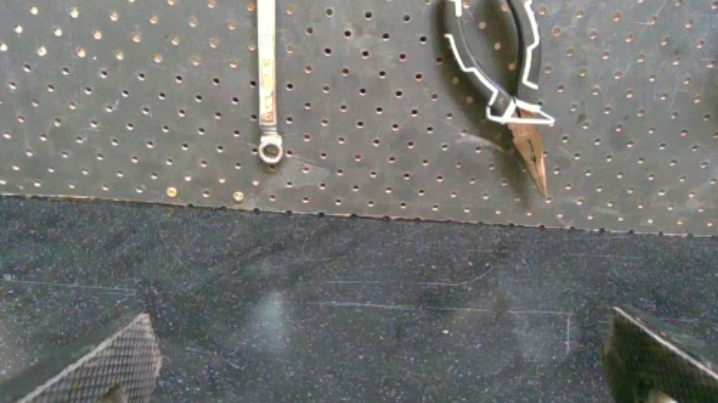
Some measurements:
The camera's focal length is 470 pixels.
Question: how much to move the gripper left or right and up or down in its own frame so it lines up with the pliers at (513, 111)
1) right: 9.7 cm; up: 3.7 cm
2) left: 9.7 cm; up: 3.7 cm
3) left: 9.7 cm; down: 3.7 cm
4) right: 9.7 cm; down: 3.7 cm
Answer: 4)

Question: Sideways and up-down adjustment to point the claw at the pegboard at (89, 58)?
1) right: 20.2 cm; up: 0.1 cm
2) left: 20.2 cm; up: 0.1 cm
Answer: 2)

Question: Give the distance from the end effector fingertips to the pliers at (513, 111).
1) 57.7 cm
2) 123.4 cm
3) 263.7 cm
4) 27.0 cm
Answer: 4)

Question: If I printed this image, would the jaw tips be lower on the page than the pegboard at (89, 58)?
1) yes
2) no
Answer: 1)

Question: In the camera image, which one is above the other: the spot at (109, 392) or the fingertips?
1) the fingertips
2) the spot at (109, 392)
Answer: 1)

